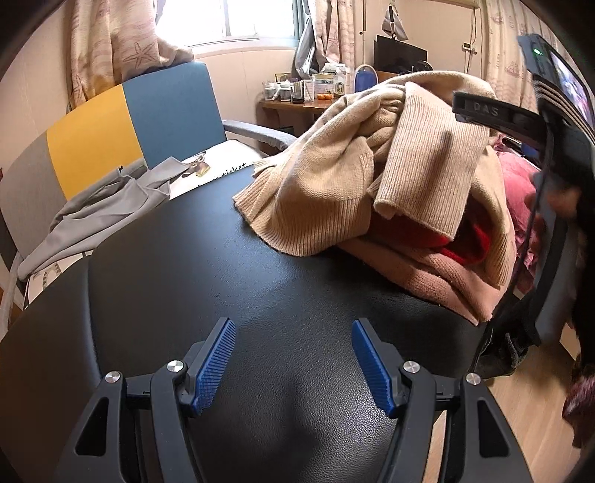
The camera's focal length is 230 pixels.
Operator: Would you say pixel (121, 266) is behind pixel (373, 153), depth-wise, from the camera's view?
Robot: yes
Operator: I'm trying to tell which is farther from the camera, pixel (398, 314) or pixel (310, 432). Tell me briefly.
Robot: In this photo, of pixel (398, 314) and pixel (310, 432), the more distant one is pixel (398, 314).
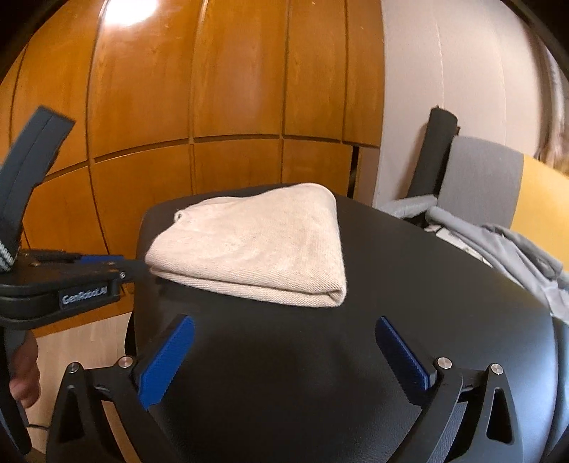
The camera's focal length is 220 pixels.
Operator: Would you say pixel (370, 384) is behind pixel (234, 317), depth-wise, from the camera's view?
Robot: no
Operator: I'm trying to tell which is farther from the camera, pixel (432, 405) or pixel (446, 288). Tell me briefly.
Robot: In this photo, of pixel (432, 405) and pixel (446, 288), the more distant one is pixel (446, 288).
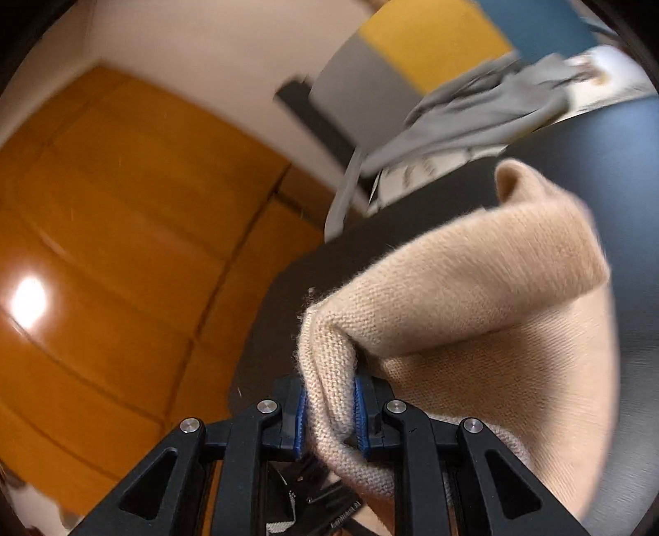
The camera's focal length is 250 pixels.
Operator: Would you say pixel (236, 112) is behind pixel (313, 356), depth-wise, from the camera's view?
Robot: yes
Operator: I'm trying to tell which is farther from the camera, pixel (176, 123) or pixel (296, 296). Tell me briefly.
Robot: In this photo, of pixel (176, 123) and pixel (296, 296), the more distant one is pixel (176, 123).
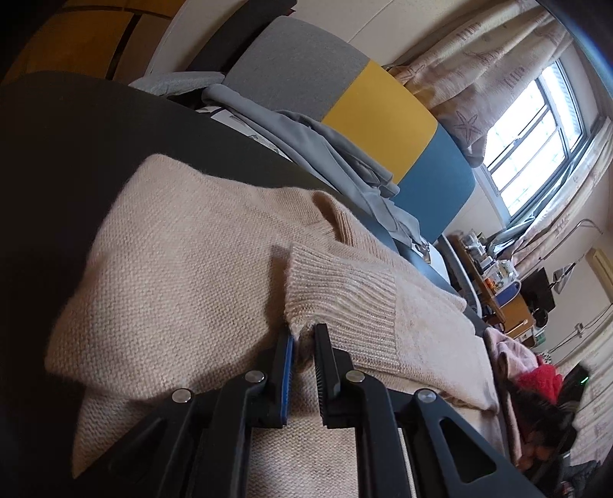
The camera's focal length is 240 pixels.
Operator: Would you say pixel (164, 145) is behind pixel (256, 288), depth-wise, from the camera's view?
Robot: yes
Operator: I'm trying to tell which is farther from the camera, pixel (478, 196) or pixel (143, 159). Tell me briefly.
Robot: In this photo, of pixel (478, 196) and pixel (143, 159), the more distant one is pixel (478, 196).
